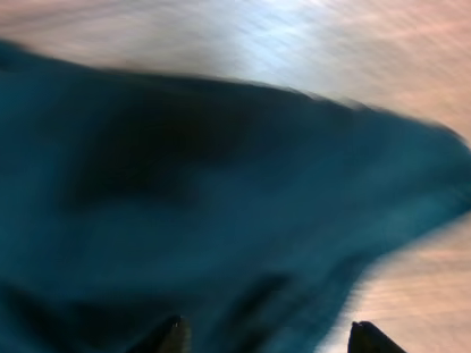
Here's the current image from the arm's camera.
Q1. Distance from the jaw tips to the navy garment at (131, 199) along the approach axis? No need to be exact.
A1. 10 cm

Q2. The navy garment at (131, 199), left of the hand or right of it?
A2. Left

